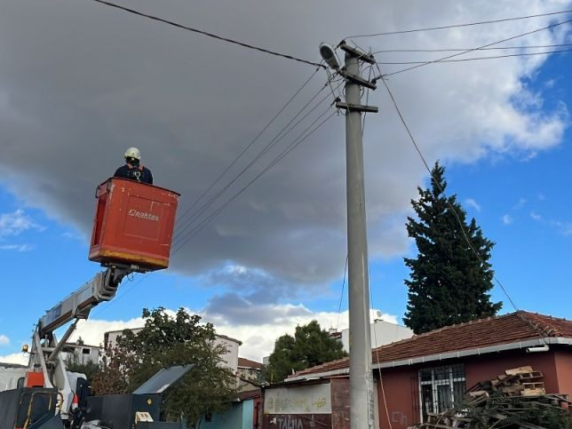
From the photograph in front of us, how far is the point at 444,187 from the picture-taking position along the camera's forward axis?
3451cm

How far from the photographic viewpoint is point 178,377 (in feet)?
28.1

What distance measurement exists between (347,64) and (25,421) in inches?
294

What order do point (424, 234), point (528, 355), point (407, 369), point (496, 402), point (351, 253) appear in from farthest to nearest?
point (424, 234)
point (407, 369)
point (528, 355)
point (496, 402)
point (351, 253)

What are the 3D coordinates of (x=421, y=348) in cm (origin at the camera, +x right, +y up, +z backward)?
(395, -397, -1566)

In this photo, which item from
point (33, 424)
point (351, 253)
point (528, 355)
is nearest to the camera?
point (33, 424)

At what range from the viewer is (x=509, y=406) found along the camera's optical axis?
1035 cm

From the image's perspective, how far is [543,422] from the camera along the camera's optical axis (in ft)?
30.8

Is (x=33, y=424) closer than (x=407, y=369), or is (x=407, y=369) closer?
(x=33, y=424)

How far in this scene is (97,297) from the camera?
8.10 metres

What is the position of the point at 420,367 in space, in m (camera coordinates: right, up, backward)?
(3.82, -4.39, -15.19)

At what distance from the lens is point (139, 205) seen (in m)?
7.93

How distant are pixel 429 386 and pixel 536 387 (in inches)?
146

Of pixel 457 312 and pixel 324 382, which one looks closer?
pixel 324 382

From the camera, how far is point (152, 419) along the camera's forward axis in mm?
8066

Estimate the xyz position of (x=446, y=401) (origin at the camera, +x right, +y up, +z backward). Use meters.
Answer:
(4.29, -5.06, -14.25)

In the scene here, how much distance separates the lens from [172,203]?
8.31 metres

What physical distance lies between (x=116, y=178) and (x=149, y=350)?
2543 cm

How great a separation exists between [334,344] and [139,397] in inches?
1311

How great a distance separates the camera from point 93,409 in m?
9.53

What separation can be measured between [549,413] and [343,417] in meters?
7.98

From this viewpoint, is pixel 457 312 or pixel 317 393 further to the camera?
pixel 457 312

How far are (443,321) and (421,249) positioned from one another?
490cm
